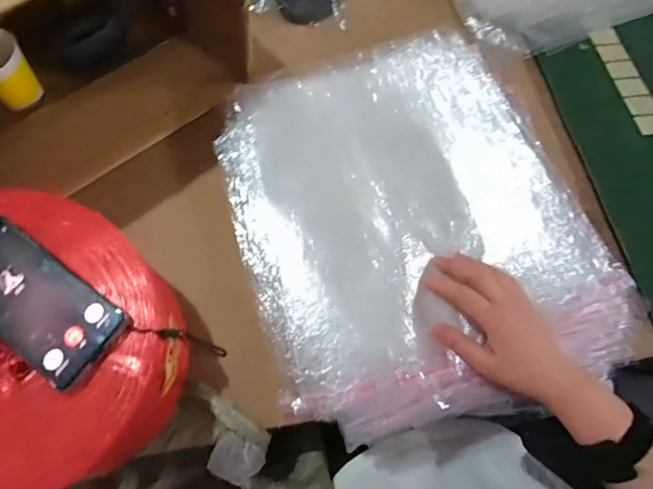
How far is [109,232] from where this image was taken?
387mm

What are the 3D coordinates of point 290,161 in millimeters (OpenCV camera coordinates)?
(-45, -99, 507)

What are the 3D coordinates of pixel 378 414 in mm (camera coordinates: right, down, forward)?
(50, 169, 443)

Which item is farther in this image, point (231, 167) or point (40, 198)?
point (231, 167)

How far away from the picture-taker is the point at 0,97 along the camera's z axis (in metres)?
0.528

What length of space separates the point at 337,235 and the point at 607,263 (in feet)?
1.006

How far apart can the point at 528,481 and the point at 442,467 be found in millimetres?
100

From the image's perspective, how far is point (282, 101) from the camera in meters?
0.531

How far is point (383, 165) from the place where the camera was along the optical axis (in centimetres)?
54.2

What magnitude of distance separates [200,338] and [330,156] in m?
0.263

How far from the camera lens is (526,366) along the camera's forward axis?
451 mm

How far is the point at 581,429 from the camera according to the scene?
436 millimetres

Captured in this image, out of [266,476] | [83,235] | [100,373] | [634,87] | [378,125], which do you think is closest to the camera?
[100,373]

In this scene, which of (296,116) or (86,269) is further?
(296,116)

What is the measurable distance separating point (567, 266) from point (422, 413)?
0.747 feet

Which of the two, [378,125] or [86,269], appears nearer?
[86,269]

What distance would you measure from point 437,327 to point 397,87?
312 millimetres

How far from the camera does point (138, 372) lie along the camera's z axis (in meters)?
0.347

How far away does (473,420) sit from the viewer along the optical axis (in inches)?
24.04

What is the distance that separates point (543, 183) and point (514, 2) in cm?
45.1

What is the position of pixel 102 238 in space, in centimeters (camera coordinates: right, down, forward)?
(-20.9, -0.6, 38.2)

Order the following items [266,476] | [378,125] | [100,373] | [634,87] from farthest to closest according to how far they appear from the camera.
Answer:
[634,87] > [378,125] > [266,476] > [100,373]

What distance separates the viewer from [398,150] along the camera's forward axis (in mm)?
549
